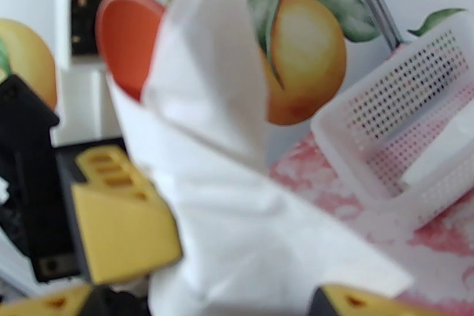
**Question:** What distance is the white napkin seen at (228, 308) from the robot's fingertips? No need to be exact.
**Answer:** 0.01m.

